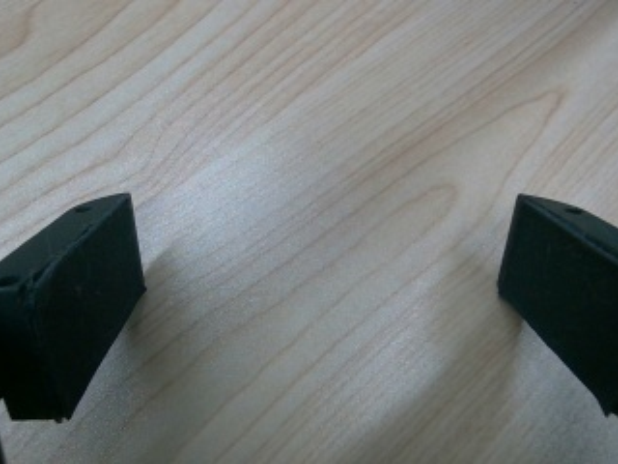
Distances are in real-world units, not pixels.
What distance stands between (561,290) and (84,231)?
80 mm

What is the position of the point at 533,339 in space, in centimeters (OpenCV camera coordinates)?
(5.1, 2.4, 9.6)

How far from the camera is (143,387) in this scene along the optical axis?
8.9cm

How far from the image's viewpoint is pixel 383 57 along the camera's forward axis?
0.127 m

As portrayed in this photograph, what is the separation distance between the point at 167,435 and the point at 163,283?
0.033 metres

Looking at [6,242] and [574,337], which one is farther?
[6,242]

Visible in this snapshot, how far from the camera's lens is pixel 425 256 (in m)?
0.103

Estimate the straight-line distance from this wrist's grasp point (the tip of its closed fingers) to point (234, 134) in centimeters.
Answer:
3.2

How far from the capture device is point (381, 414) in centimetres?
8.9

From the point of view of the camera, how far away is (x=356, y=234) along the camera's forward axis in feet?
0.343

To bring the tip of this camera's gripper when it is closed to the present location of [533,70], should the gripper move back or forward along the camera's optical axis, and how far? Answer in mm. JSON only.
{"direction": "forward", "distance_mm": 20}

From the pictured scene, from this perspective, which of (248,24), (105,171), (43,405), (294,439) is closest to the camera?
(43,405)

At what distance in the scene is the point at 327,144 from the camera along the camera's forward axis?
0.376ft

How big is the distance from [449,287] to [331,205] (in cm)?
3.5

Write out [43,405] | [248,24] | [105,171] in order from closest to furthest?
[43,405], [105,171], [248,24]

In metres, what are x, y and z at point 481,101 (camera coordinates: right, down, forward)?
(0.050, -0.038, 0.122)

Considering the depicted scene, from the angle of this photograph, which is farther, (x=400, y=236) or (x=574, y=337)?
(x=400, y=236)

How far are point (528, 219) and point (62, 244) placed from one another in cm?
8.1

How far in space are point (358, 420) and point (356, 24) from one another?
0.374 ft

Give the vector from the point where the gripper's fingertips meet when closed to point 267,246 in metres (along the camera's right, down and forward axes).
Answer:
(-0.011, 0.008, -0.005)

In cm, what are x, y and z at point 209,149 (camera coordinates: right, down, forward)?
(-2.7, -2.2, 11.2)

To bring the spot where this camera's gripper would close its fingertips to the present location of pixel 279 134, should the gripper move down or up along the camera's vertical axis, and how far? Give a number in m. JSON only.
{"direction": "up", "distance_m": 0.022}

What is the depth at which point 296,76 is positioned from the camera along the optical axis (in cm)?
12.3

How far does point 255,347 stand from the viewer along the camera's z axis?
3.67 inches

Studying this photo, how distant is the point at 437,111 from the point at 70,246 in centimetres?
10.0

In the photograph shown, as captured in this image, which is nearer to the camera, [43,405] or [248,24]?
[43,405]

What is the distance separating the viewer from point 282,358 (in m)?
0.092
